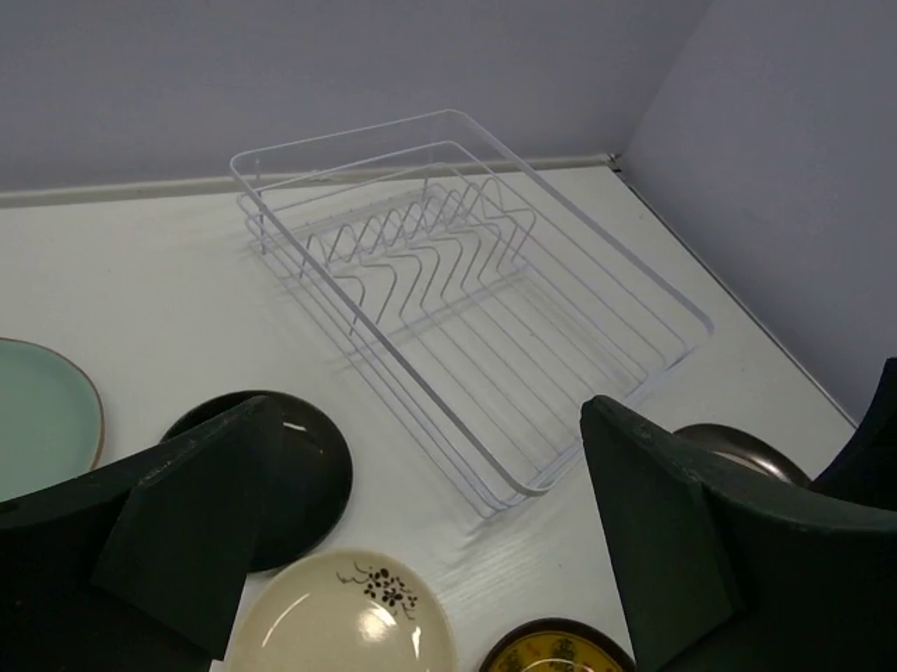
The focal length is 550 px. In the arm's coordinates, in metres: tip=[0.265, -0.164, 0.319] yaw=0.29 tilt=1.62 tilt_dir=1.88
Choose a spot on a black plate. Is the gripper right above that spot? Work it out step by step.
Black plate: pixel (293, 462)
Spot straight below the gripper: (324, 661)
Gap right in the image ≈ -0.047 m
Gap up in the image ≈ 0.140 m
Image right, in the arm's axes = (cos(yaw), sin(yaw)) = (cos(0.29), sin(0.29)) = (0.958, 0.286)
Image up, in the arm's axes = (-sin(yaw), cos(yaw)) = (-0.286, 0.958)
Move = gap right × image right + gap up × image up = -0.047 × (0.958, 0.286) + 0.140 × (-0.286, 0.958) = (-0.085, 0.121) m
Target = tip + move = (0.265, -0.164) + (-0.085, 0.121) = (0.180, -0.043) m
Length of the move = √((-0.085)² + 0.121²) = 0.148 m
Lined up (within 0.02 m)? 0.148 ≥ 0.02, so no
